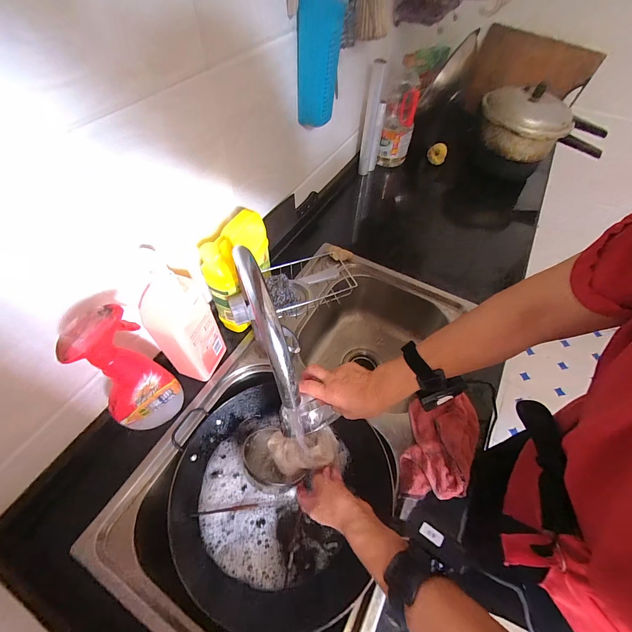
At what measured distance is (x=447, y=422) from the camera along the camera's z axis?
0.527m

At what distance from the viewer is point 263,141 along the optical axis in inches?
23.48

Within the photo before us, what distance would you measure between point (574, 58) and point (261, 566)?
4.628 feet

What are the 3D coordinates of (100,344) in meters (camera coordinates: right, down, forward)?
(-0.255, 0.033, 0.368)

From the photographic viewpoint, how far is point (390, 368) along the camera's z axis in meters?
0.441

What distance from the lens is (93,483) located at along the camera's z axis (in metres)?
0.498

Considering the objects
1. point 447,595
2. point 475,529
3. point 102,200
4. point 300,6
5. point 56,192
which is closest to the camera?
point 447,595

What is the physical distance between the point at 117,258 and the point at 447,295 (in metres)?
0.661

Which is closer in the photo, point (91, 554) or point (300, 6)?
point (91, 554)

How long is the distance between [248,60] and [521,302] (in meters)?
0.508

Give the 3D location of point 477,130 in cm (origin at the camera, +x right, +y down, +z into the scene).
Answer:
(55.8, -64.2, 107.7)

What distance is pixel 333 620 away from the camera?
0.396 meters

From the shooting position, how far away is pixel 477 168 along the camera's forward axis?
3.237 feet

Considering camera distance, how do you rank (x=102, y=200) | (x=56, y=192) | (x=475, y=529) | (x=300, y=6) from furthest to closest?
(x=475, y=529) → (x=300, y=6) → (x=102, y=200) → (x=56, y=192)

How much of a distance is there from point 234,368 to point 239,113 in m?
0.448

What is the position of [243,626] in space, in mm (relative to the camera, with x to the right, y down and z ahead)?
(-92, 393, 394)

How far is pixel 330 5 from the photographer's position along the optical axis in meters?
0.488

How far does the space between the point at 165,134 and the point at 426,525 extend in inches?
22.73

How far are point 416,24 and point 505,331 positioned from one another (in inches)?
31.65

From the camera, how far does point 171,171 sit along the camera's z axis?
0.457 meters

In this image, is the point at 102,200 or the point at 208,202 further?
the point at 208,202

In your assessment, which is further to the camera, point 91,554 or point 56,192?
point 91,554

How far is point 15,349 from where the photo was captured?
0.368 metres
